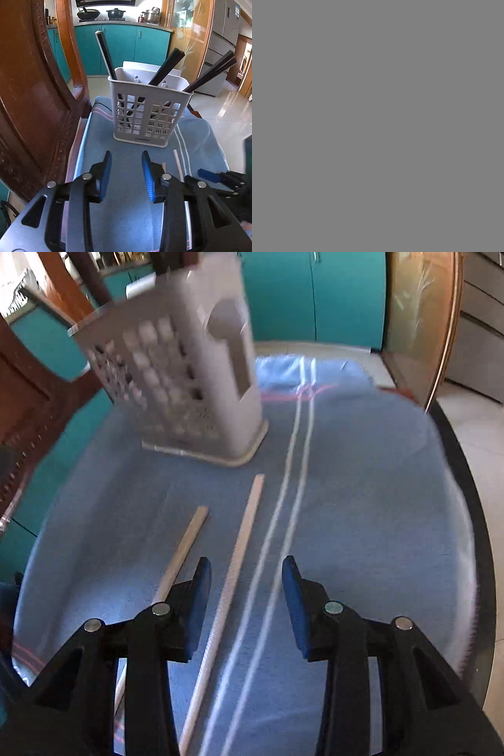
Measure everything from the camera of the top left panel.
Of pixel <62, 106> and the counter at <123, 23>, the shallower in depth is pixel <62, 106>.
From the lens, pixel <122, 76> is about 22.9 centimeters away.
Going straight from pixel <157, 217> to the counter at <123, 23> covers 159.0 centimeters.
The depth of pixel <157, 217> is 16.4 centimeters.
